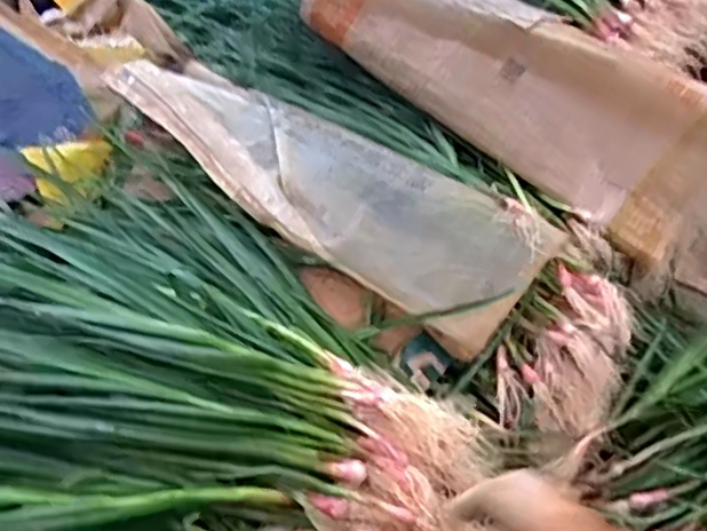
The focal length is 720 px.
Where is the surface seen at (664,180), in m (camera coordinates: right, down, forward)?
(0.363, -0.100, 0.836)

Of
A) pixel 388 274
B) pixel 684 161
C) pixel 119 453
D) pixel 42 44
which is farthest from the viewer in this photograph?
pixel 42 44

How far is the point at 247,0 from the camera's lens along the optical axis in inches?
45.55

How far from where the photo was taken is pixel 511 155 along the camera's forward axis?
85.6 centimetres

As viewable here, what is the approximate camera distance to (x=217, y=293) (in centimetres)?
65.0

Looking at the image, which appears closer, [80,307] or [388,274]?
[80,307]

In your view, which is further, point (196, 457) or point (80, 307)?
point (80, 307)

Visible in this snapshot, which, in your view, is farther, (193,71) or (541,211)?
(193,71)

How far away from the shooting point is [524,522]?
1.519 feet

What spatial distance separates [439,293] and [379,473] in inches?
7.83

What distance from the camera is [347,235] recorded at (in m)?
0.699

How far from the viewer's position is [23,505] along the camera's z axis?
19.99 inches

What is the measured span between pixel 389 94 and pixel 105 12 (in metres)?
0.545

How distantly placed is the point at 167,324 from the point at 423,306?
0.782 feet

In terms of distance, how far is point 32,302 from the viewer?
24.40 inches

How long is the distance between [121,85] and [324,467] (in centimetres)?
54.8

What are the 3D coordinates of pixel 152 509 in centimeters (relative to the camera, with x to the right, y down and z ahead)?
(-14.4, 17.6, 51.5)

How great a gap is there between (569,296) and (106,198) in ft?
1.658

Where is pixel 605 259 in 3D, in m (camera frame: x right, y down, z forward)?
(0.294, -0.007, 0.833)

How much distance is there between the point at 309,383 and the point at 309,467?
0.213ft

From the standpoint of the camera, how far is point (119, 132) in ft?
2.873

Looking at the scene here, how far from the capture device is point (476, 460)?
61.6 cm

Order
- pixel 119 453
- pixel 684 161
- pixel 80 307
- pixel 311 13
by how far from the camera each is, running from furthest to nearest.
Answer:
1. pixel 311 13
2. pixel 684 161
3. pixel 80 307
4. pixel 119 453
